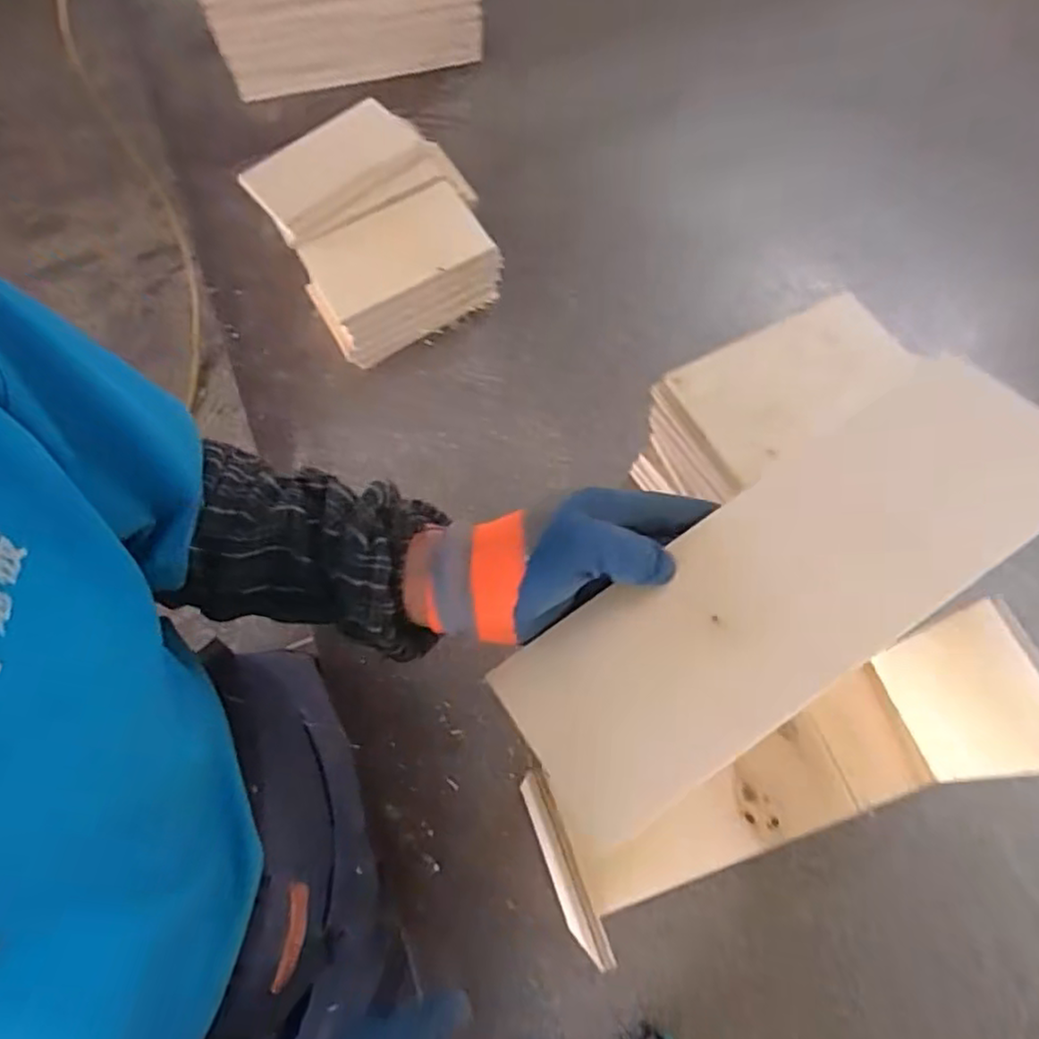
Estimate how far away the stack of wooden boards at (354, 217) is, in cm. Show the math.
Endpoints: (322, 124), (444, 329)
Real size ~ 27.5 cm
Apparent size = sqrt((444 - 322)**2 + (329 - 124)**2) = 239 px
Focal length ~ 680 px
Distance from the camera = focal length * real size / apparent size = 680 * 27.5 / 239 = 78.2 cm
